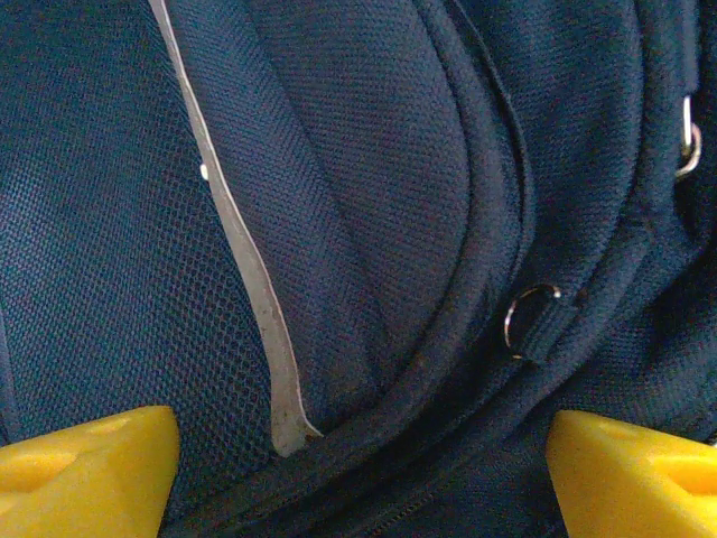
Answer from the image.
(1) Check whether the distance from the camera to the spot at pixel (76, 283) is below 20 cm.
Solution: yes
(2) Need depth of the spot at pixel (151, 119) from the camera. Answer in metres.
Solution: Close to 0.113 m.
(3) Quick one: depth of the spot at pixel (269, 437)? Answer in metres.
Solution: That's 0.095 m.
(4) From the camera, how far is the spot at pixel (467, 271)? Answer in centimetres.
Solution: Approximately 8.7 cm.
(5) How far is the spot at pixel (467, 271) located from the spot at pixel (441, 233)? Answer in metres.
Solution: Roughly 0.009 m in a straight line.
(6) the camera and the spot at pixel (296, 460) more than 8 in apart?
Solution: no
